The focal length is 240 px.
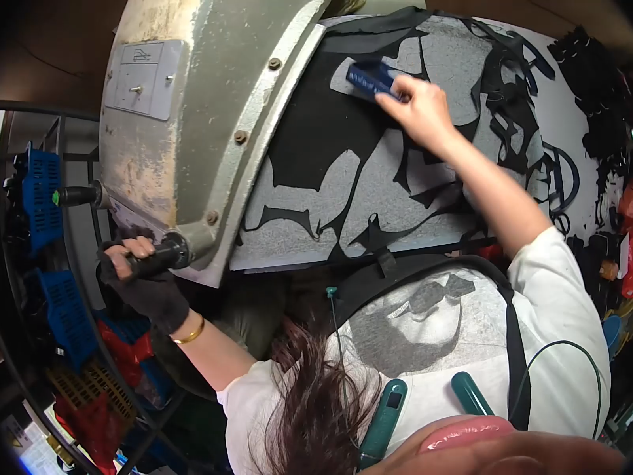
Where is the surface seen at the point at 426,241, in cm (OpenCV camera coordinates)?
(19.9, 0.7, 40.8)

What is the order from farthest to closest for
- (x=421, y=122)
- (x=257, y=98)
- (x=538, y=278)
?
1. (x=257, y=98)
2. (x=421, y=122)
3. (x=538, y=278)

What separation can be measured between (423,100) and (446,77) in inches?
7.96

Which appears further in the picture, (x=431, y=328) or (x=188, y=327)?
(x=188, y=327)

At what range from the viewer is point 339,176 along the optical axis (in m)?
0.411

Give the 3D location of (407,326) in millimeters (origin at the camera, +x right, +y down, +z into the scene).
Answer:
(87, 86, 213)

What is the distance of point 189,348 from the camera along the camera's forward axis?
293 mm

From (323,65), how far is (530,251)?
45.2cm

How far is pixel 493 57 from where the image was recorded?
0.290 meters

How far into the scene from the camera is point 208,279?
0.420m

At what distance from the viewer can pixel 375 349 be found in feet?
0.703

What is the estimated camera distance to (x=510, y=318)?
0.169m

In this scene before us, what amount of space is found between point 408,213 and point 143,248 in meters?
0.414

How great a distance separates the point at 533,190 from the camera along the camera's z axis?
1.165ft

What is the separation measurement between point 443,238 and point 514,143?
265mm

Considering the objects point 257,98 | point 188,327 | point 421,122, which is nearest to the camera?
point 421,122

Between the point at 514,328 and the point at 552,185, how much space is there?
0.686 m

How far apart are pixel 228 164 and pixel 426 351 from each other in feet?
1.166

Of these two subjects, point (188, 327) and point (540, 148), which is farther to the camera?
point (540, 148)

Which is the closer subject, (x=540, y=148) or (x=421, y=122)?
(x=421, y=122)

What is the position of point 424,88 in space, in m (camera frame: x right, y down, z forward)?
(0.136, -0.191, 0.246)

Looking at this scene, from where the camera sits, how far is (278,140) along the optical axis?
1.349 feet

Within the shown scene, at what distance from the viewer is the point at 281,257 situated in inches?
17.68
